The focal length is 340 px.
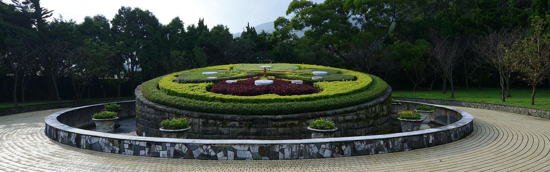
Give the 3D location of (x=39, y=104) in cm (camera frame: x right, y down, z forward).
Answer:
(-1235, 98, 1769)

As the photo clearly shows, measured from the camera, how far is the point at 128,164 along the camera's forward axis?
6.54 metres

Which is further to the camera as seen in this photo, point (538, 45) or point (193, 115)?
point (538, 45)

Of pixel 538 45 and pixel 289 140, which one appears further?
pixel 538 45

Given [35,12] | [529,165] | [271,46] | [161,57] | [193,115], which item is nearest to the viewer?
[529,165]

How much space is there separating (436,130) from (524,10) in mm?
22818

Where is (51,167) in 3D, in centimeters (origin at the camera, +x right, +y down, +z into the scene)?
(-415, 151, 628)

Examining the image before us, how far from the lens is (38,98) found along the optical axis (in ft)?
76.1

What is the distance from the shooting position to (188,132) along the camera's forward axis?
9.44 metres

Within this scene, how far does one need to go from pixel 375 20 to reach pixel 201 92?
22.3 meters

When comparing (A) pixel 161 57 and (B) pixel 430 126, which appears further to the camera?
(A) pixel 161 57

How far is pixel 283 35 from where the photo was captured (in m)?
32.3

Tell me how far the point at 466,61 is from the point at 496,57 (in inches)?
243

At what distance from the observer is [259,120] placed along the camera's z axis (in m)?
8.85

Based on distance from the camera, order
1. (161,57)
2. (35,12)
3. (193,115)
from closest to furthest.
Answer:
(193,115) < (35,12) < (161,57)

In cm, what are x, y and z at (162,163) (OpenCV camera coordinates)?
(-220, 152, 661)

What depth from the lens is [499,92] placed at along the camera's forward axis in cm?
2453

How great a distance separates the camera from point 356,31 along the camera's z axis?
29156mm

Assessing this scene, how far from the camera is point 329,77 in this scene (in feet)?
46.4

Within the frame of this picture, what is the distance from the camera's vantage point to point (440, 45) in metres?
22.0

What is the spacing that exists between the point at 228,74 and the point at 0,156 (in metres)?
9.33

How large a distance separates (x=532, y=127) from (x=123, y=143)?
12.0 metres

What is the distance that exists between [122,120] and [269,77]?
7054mm
